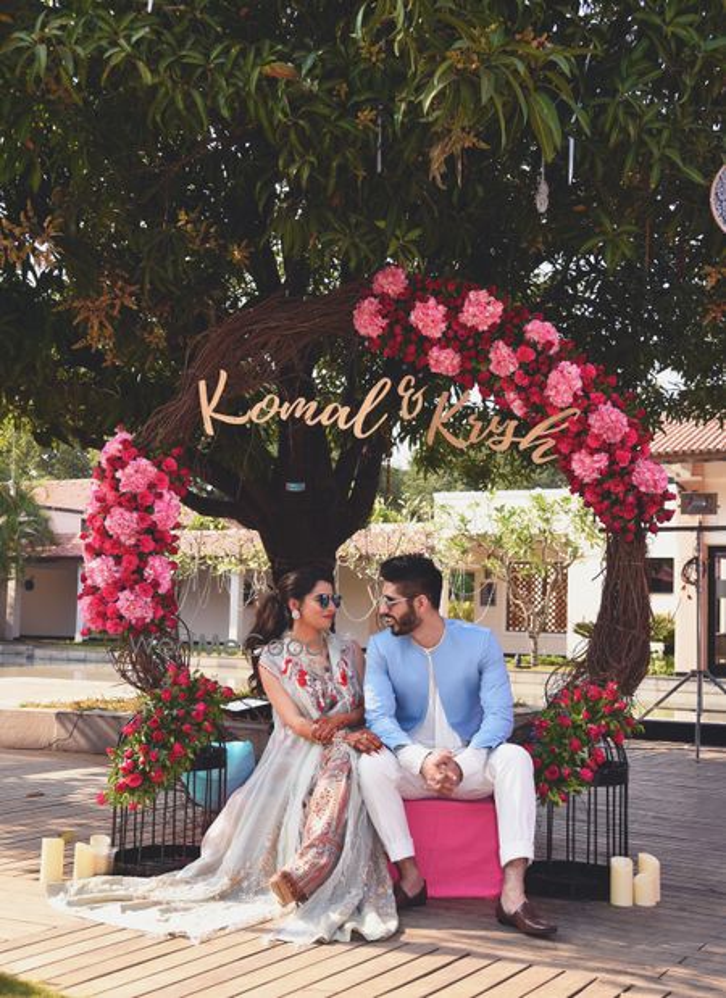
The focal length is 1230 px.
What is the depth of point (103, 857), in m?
6.08
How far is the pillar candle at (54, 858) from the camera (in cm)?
594.5
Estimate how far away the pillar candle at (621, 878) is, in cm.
585.2
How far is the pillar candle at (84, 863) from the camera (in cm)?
598.8
